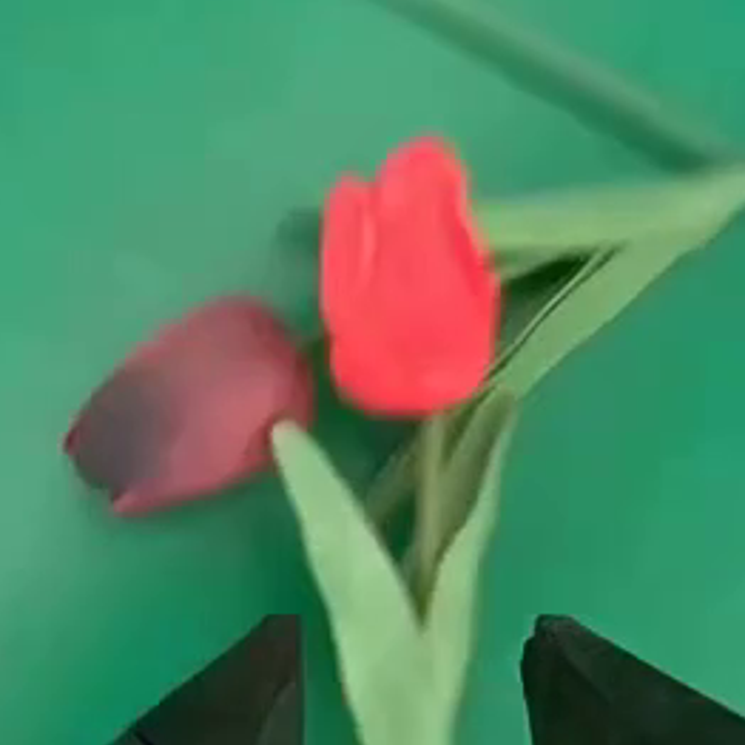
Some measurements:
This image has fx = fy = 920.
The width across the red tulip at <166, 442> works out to 3.0 cm.
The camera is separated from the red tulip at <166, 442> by 16.4 cm.
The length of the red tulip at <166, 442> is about 4.4 cm.
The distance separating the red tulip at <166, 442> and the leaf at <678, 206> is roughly 11.4 cm.
